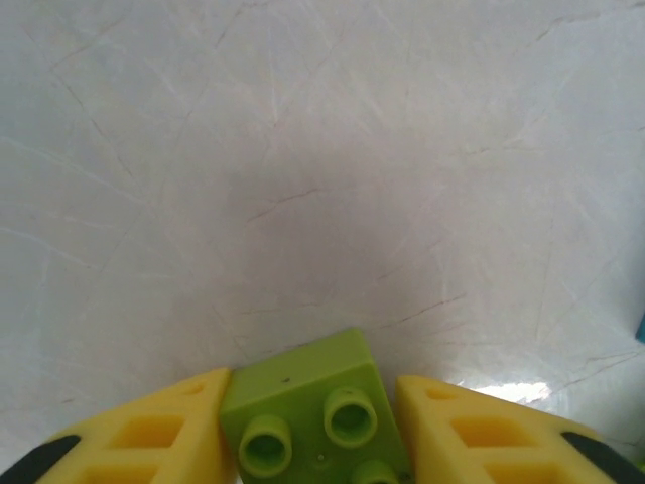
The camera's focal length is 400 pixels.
Which is farther out, pixel (569, 183) or pixel (240, 458)? Pixel (569, 183).
Is pixel (480, 198) at less than 18 centimeters from the camera? Return a boolean. True
Does pixel (52, 432) fall at a range of less than 18 centimeters from the camera? Return a boolean. True
